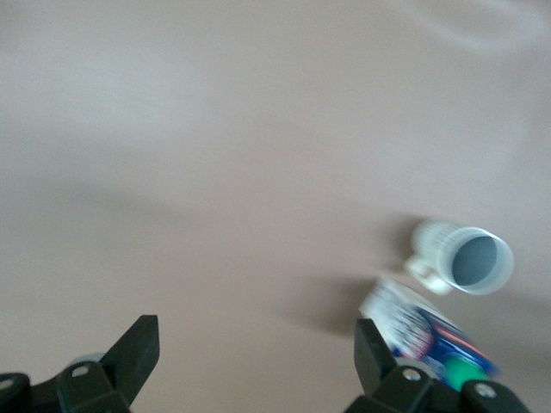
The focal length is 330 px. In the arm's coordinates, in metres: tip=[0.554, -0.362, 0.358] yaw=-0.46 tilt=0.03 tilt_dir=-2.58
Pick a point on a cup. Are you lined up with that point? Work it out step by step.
Cup: pixel (472, 260)
Spot straight below the gripper: (275, 223)
Error right in the picture: about 0.294 m
Error up in the picture: about -0.057 m
Picture right, in the arm's axes = (cos(yaw), sin(yaw)) = (cos(-0.46), sin(-0.46)) = (0.896, -0.444)
Picture up, in the arm's axes = (-sin(yaw), cos(yaw)) = (0.444, 0.896)
Move = error right * picture right + error up * picture up = 0.294 * (0.896, -0.444) + (-0.057) * (0.444, 0.896) = (0.238, -0.182) m
Target = tip + move = (0.554, -0.362) + (0.238, -0.182) = (0.792, -0.544) m
Distance to move = sqrt(0.238^2 + (-0.182)^2) = 0.300 m
Lined up (within 0.02 m)? 0.300 >= 0.02, so no
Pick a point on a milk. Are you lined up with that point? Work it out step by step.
Milk: pixel (428, 329)
Spot straight below the gripper: (275, 223)
Error right in the picture: about 0.187 m
Error up in the picture: about -0.113 m
Picture right, in the arm's axes = (cos(yaw), sin(yaw)) = (cos(-0.46), sin(-0.46)) = (0.896, -0.444)
Picture up, in the arm's axes = (-sin(yaw), cos(yaw)) = (0.444, 0.896)
Move = error right * picture right + error up * picture up = 0.187 * (0.896, -0.444) + (-0.113) * (0.444, 0.896) = (0.117, -0.184) m
Target = tip + move = (0.554, -0.362) + (0.117, -0.184) = (0.671, -0.546) m
Distance to move = sqrt(0.117^2 + (-0.184)^2) = 0.218 m
Lined up (within 0.02 m)? 0.218 >= 0.02, so no
